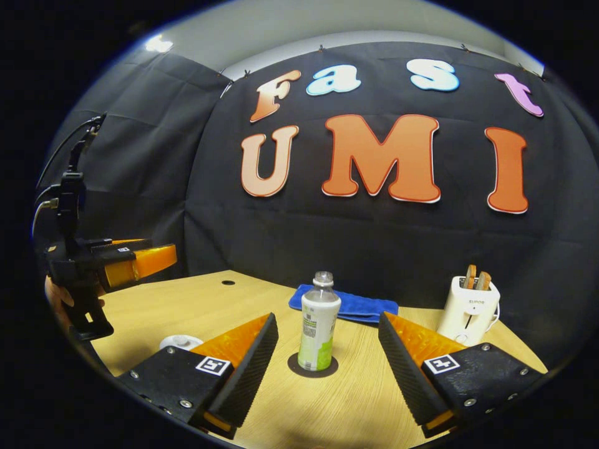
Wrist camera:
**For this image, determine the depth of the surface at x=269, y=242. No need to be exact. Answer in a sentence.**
In camera coordinates, the surface at x=269, y=242 has a depth of 0.67 metres.

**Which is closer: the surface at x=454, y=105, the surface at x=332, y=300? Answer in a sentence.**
Between the surface at x=454, y=105 and the surface at x=332, y=300, the one that comes first in depth is the surface at x=332, y=300.

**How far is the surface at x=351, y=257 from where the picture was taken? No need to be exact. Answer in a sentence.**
The depth of the surface at x=351, y=257 is 0.53 metres.

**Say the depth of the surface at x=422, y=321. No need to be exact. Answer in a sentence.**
From the viewpoint of this photo, the surface at x=422, y=321 is 0.37 metres away.

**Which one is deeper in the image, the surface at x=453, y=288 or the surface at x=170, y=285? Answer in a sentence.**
Seen from the camera, of the surface at x=170, y=285 and the surface at x=453, y=288 the further one is the surface at x=170, y=285.

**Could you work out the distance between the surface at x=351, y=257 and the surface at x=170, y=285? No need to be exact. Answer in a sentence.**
Taking depth into account, the surface at x=351, y=257 and the surface at x=170, y=285 are 0.60 metres apart.

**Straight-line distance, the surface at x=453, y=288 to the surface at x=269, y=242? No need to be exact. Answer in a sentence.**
The distance of the surface at x=453, y=288 from the surface at x=269, y=242 is about 0.56 metres.

